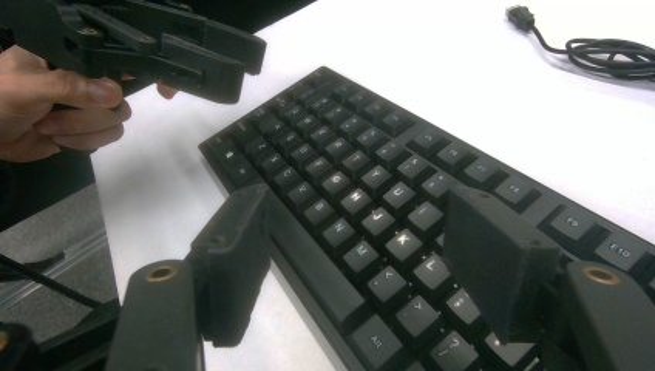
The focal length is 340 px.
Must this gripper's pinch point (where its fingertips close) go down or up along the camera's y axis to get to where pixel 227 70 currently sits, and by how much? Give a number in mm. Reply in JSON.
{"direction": "up", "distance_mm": 65}

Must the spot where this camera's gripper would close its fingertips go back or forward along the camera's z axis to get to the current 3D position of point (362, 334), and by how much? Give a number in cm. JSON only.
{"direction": "forward", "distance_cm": 2.8}

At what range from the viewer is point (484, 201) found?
0.09 m

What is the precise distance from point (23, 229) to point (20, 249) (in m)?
0.11

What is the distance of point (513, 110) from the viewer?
0.763 ft

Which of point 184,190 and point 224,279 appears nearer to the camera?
point 224,279

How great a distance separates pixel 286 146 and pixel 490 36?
21.4 centimetres

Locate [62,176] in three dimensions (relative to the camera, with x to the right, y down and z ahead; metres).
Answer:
(-0.926, -0.030, 1.167)

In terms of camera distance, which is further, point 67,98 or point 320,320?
point 67,98

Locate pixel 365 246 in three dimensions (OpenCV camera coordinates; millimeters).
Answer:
(19, 30, 166)

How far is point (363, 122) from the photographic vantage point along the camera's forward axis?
22.6cm

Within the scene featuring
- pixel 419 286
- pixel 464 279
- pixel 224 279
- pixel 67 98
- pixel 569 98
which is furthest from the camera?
pixel 569 98

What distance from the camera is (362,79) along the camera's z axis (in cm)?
30.1

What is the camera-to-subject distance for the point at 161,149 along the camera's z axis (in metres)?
0.30

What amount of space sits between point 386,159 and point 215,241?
0.469ft

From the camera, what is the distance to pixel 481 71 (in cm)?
26.9

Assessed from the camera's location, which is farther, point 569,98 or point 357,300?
point 569,98

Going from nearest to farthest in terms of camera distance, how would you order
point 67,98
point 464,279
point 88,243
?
1. point 464,279
2. point 67,98
3. point 88,243

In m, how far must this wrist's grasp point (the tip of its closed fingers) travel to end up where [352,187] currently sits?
0.08

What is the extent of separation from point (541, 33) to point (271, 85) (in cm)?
24.4

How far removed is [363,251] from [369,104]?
0.394 feet

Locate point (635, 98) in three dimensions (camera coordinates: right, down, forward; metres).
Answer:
(0.197, -0.056, 0.213)

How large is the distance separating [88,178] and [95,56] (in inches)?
51.96

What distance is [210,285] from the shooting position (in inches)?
2.68

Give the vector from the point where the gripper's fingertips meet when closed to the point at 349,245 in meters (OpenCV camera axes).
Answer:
(0.003, 0.024, 0.060)

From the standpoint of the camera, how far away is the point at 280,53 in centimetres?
36.9

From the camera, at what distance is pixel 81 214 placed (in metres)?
1.28
